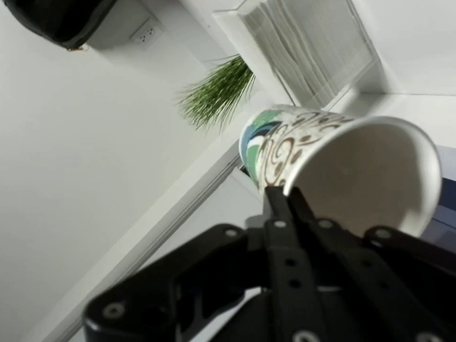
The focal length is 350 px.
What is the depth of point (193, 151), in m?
1.414
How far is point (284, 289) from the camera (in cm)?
8.6
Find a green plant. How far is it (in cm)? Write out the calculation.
Position in the image: (212, 96)
Endpoints: (206, 77), (232, 114)
Span in pixels = sqrt((232 - 206)^2 + (114 - 77)^2) = 45 px
Actual span ≈ 12.5 cm
Distance from the camera = focal length * actual span / span in pixels = 350 * 12.5 / 45 = 97.2 cm
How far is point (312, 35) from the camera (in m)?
0.604
